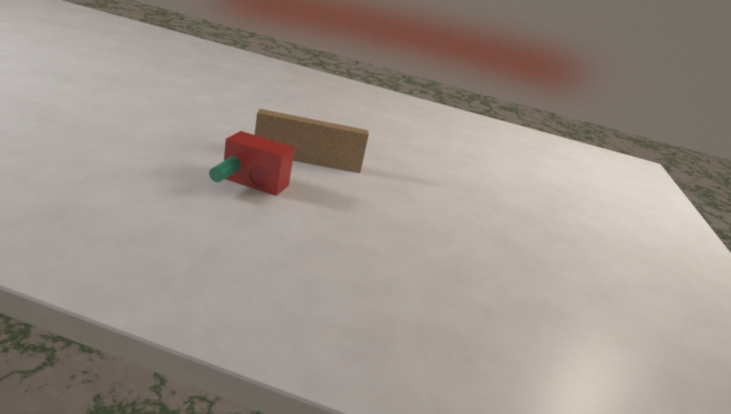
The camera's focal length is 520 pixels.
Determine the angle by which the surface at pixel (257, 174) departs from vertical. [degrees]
0 degrees
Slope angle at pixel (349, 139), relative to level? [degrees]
90 degrees
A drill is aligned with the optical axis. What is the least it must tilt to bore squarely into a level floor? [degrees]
64 degrees
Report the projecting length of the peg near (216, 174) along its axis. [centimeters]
4.4 cm
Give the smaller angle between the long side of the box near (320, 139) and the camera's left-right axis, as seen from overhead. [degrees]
0 degrees
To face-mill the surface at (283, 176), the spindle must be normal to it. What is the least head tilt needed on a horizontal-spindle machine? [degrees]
1 degree
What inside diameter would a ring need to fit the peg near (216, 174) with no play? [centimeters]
1.9 cm
